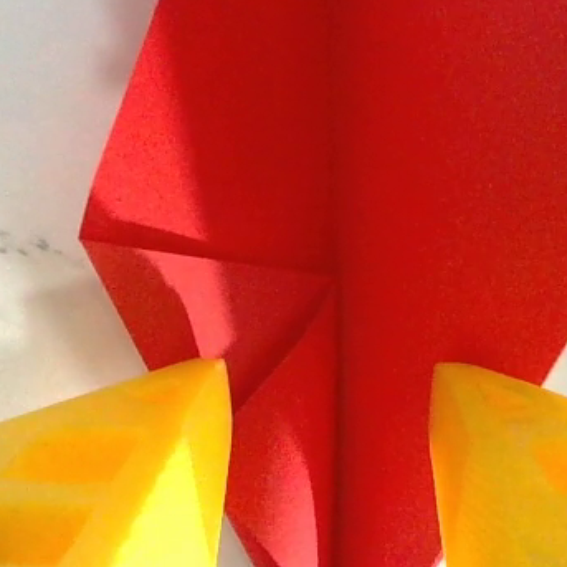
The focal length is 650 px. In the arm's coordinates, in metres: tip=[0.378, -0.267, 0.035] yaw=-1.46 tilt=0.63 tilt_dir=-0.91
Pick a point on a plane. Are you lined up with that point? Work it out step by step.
Plane: pixel (460, 131)
Spot straight below the gripper: (276, 350)
Offset right in the image: about 0.016 m
Offset up in the image: about 0.038 m
Image right, in the arm's axes = (cos(yaw), sin(yaw)) = (cos(-1.46), sin(-1.46)) = (0.111, -0.994)
Image up, in the arm's axes = (-sin(yaw), cos(yaw)) = (0.994, 0.111)
Move = offset right * image right + offset up * image up = 0.016 * (0.111, -0.994) + 0.038 * (0.994, 0.111) = (0.040, -0.012) m
Goal = tip + move = (0.378, -0.267) + (0.040, -0.012) = (0.418, -0.279) m
Distance to move = sqrt(0.040^2 + (-0.012)^2) = 0.042 m
Lined up (within 0.02 m)? 0.042 >= 0.02, so no
